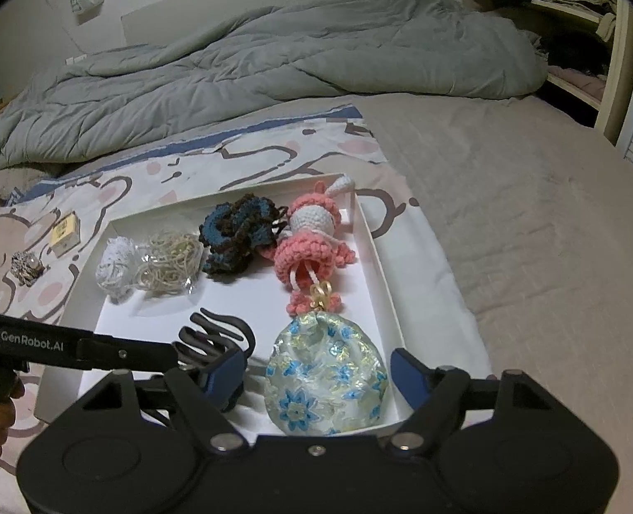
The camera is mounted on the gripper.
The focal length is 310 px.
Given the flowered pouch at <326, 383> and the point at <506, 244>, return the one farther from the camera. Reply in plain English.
The point at <506, 244> sits farther back.

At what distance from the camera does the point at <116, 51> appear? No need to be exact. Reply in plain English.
Its depth is about 79 cm.

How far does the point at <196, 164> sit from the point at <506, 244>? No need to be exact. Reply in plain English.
I'd say 49 cm.

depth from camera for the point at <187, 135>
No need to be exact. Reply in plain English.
63 cm or so.

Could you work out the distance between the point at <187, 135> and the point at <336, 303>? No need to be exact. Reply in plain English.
It comes to 59 cm.

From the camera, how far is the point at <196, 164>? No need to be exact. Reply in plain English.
It's roughly 49 cm from the lens.

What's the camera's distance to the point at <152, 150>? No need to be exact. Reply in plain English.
Depth: 59 cm.

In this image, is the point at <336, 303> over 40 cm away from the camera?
no

